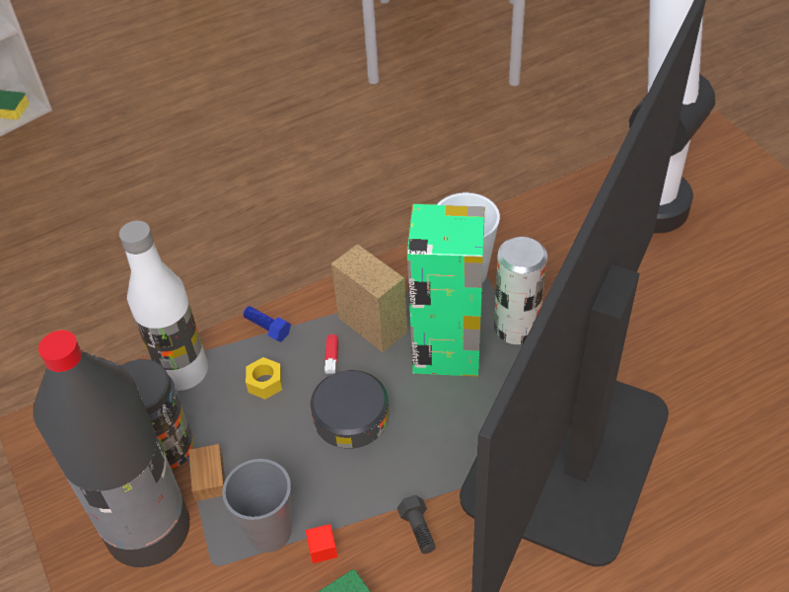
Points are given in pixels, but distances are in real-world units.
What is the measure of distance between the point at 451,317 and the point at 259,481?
0.261m

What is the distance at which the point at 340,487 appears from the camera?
105.1 cm

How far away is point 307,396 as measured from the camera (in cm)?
112.9

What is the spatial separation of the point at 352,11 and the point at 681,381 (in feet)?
6.821

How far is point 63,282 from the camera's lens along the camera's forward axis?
228.2cm

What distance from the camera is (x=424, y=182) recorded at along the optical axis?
244.6 cm

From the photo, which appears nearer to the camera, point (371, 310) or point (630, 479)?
point (630, 479)

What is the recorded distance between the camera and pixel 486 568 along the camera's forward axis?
0.760 m

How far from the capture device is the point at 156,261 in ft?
3.310

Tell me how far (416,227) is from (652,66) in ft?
1.133

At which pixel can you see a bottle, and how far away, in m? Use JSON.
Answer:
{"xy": [109, 452], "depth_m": 0.847}

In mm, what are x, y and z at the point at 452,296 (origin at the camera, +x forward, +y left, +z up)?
(1031, -60, -1)

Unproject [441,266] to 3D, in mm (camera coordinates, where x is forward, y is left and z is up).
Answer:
(998, -47, 29)

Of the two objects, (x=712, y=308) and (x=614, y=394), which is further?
(x=712, y=308)

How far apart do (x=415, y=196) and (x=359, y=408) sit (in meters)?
1.392

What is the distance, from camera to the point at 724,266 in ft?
4.026

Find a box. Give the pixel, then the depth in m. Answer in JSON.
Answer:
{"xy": [446, 288], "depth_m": 1.022}

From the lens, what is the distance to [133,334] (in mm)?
2174

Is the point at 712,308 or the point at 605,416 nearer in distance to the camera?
the point at 605,416
